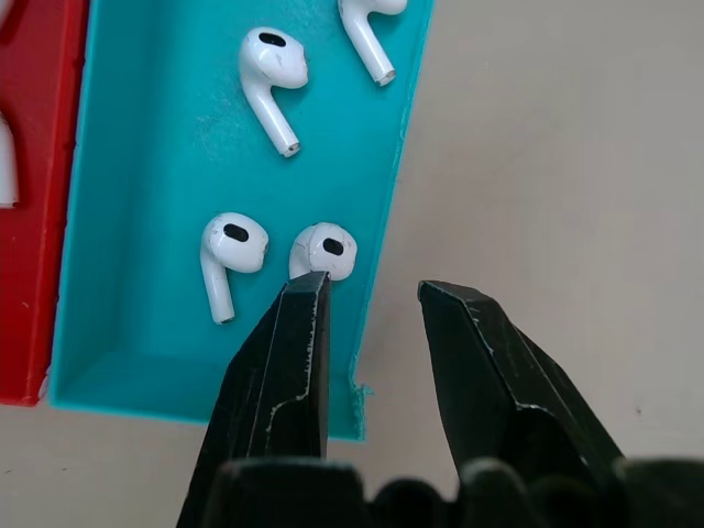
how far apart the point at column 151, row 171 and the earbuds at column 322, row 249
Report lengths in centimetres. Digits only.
5.9

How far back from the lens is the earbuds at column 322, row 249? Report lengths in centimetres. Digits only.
13.7

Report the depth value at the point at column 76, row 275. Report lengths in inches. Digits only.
4.6

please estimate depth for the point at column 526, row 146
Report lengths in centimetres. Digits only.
14.9

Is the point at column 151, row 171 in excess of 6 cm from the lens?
yep

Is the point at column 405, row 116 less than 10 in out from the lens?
yep

